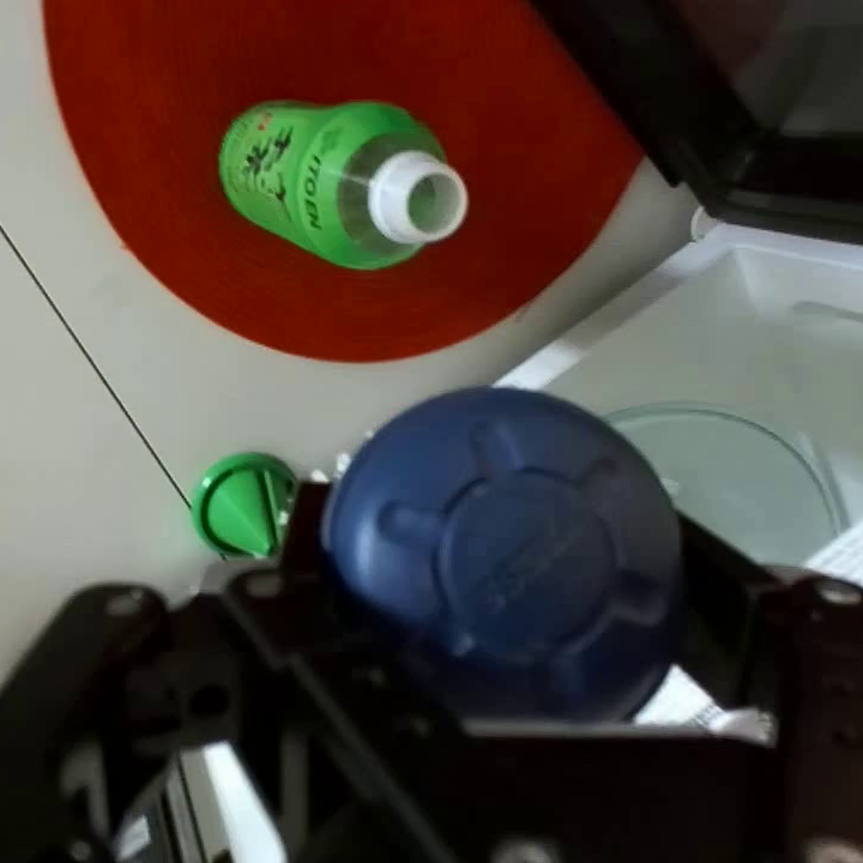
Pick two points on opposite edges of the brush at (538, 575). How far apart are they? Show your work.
Actual size ≈ 5.6 cm
Endpoints: (401, 412), (645, 702)
Size in the image = √((645 − 401)² + (702 − 412)²) = 379 px
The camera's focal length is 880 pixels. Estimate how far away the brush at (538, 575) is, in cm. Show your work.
Distance = focal length × actual size / size in the image = 880 × 5.6 / 379 = 13.0 cm
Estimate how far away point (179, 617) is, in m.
0.121
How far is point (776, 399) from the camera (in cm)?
56.4
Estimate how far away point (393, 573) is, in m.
0.128
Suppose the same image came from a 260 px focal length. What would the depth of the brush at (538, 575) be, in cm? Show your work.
Distance = focal length × actual size / size in the image = 260 × 5.6 / 379 = 3.8 cm
